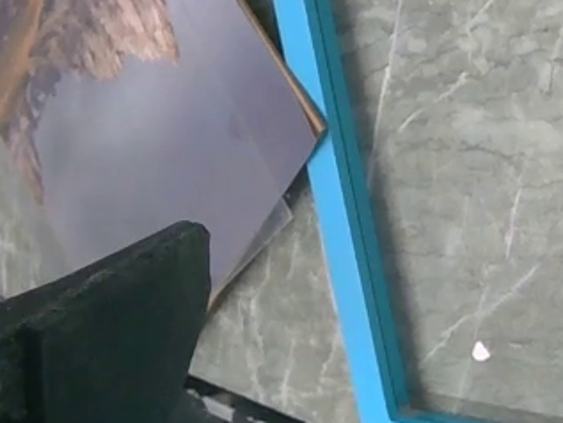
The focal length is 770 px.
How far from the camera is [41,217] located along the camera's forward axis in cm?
62.8

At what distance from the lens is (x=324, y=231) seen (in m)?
0.356

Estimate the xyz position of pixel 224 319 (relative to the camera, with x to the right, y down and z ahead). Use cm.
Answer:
(-3.0, 6.2, 47.7)

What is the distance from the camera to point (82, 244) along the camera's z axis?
1.908ft

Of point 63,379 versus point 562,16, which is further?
point 562,16

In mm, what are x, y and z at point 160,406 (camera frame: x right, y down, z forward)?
(-18, 31, 135)

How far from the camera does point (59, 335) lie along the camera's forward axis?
0.103 meters

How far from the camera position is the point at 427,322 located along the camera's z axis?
13.78 inches

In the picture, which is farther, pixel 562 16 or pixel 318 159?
pixel 318 159

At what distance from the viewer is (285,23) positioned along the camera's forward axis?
0.337 m

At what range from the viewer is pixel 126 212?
0.519 m

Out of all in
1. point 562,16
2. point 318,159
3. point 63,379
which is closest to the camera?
point 63,379

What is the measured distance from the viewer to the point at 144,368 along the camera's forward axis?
0.127m

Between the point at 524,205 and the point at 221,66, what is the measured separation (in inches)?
6.62

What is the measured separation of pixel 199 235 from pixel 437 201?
0.191 m

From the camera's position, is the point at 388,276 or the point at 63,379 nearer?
the point at 63,379

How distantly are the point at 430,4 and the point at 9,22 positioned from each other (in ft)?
1.215

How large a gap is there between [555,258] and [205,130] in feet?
0.659

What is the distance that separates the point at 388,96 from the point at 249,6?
9.4 cm

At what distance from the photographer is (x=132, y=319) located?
123 mm

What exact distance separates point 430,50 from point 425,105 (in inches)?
0.92

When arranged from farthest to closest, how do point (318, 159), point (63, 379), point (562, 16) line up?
point (318, 159) > point (562, 16) > point (63, 379)

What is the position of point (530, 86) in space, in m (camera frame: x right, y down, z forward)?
(0.092, -0.046, 0.273)
